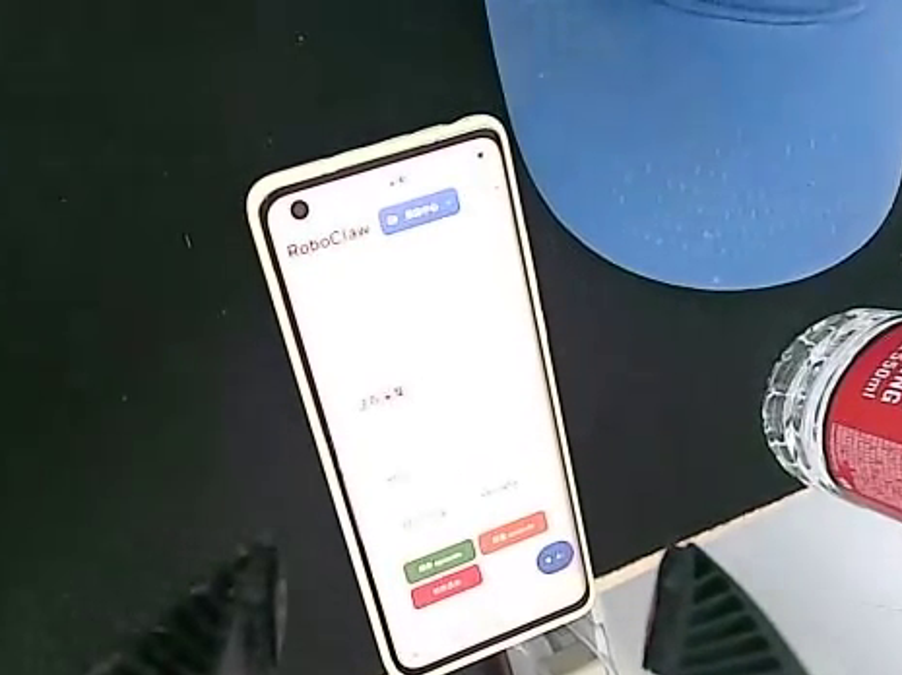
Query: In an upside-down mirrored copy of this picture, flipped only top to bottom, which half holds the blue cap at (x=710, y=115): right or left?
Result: right
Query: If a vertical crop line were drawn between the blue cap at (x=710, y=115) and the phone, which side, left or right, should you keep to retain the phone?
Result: left
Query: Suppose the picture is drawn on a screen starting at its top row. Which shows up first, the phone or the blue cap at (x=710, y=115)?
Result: the blue cap
